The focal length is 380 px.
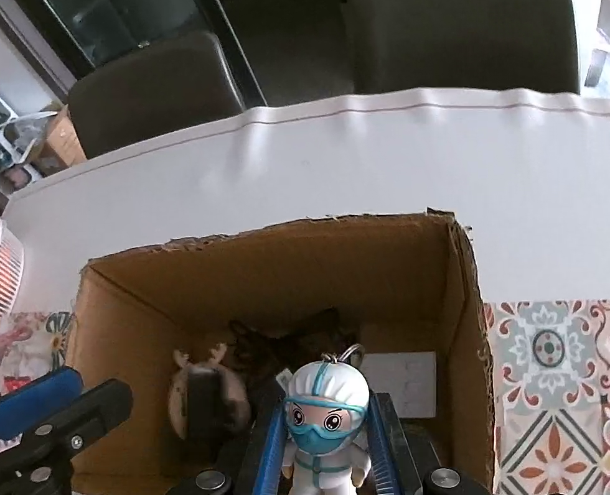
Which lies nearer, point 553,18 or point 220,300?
point 220,300

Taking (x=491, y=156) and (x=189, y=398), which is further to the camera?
(x=491, y=156)

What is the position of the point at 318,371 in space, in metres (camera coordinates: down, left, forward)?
(0.037, -0.004, 0.110)

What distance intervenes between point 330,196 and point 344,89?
141.8cm

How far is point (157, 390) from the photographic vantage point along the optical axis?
0.925ft

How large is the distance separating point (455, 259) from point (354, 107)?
34.7 cm

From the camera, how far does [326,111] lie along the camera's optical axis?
0.482 m

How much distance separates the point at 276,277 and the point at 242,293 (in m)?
0.038

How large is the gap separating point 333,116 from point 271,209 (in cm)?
15.6

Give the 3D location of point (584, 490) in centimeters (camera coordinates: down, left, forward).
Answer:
(17.8, -21.7, 19.1)

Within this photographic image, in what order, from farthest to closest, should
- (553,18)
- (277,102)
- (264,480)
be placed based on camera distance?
(277,102)
(553,18)
(264,480)

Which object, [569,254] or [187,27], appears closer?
[569,254]

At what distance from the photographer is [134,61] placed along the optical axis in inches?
21.51

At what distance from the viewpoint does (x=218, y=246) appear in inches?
8.30

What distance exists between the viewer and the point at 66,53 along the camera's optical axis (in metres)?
1.321

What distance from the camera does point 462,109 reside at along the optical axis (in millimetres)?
426

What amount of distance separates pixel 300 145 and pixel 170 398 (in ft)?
1.055

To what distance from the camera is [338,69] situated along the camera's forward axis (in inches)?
69.12

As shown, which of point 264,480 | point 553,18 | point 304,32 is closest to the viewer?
point 264,480

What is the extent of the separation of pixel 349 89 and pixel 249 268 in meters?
1.596

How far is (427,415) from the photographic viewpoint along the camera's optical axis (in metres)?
0.239

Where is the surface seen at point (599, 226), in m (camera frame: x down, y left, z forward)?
(-0.034, -0.290, 0.300)

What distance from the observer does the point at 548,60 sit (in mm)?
486
